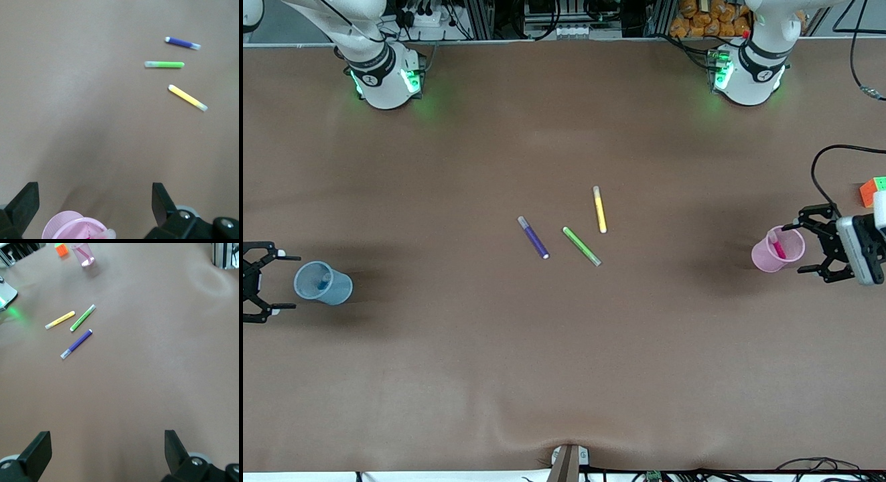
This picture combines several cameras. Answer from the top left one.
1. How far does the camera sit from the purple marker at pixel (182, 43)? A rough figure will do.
~0.60 meters
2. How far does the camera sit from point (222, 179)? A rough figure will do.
~0.52 meters
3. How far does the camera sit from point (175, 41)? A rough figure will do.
~0.59 meters
